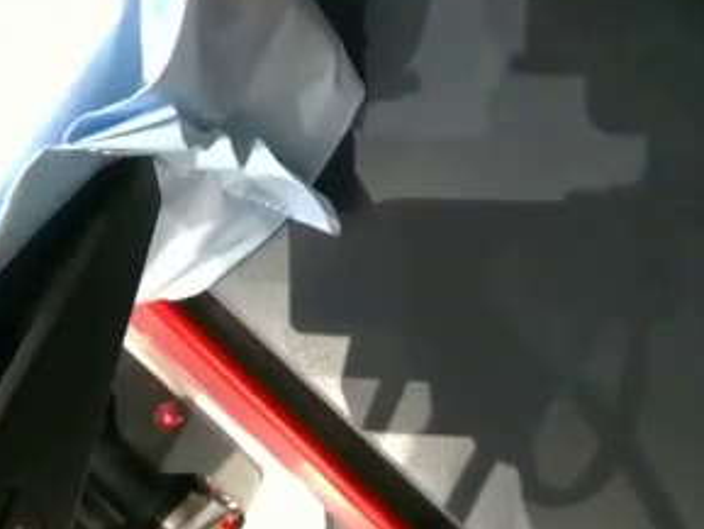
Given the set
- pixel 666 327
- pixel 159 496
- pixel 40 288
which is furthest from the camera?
pixel 159 496

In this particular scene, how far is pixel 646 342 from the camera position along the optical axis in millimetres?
187

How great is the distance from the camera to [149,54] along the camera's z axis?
0.094 meters

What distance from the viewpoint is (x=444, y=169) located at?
194mm

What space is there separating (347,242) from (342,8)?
58 mm

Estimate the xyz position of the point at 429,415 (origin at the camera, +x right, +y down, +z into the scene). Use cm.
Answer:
(1.9, 3.6, 19.5)

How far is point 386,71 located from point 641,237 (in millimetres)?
73

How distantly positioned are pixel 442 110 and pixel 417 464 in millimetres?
85

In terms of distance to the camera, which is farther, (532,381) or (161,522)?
(161,522)

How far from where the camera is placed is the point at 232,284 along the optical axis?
7.95 inches

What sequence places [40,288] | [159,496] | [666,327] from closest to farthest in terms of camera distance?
[40,288], [666,327], [159,496]

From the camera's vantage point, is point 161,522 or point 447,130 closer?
point 447,130

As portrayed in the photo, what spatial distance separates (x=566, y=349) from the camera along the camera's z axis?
7.46 inches

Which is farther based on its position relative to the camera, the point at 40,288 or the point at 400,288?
the point at 400,288

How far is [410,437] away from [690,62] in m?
0.112

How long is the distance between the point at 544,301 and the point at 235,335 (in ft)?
0.249

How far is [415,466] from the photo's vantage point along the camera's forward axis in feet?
0.642

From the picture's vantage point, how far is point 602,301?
18.8 cm

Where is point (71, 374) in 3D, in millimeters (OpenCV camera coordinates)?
(-32, 12, 95)

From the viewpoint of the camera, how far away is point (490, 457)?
192 millimetres

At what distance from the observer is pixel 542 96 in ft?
0.625

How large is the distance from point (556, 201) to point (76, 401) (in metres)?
0.128

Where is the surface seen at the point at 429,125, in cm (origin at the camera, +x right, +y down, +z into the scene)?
(1.9, -3.4, 19.4)
